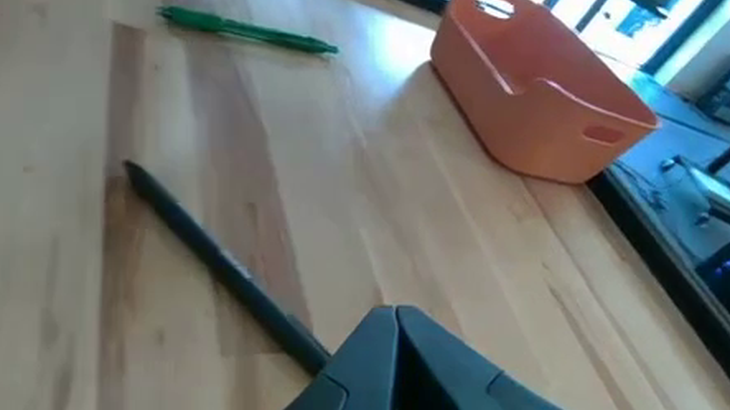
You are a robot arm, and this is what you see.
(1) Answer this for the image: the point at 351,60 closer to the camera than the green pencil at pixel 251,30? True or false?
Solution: False.
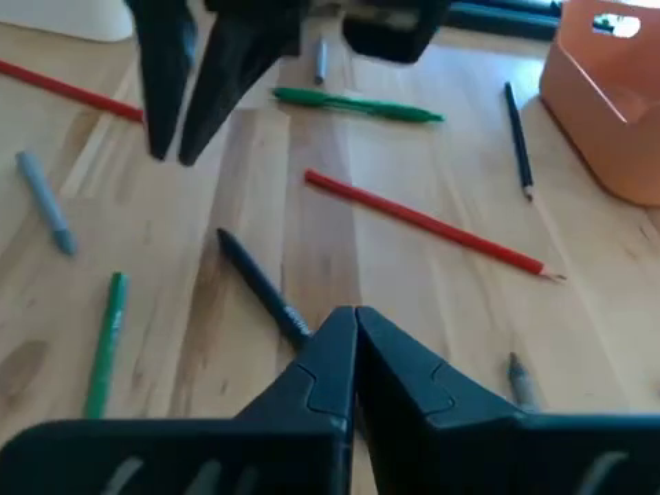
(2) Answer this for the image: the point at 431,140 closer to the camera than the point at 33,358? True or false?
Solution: False.
